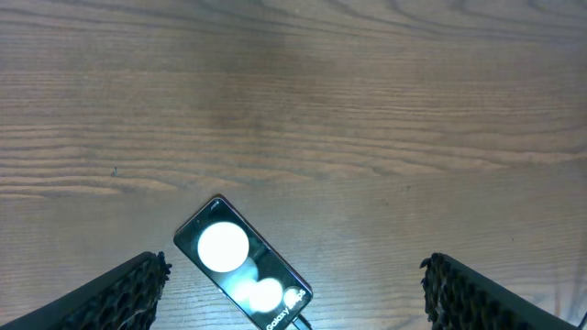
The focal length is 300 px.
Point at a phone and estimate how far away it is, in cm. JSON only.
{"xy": [216, 238], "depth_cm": 33.4}
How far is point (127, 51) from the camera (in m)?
0.35
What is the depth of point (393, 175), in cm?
39.0
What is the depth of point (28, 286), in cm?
30.4
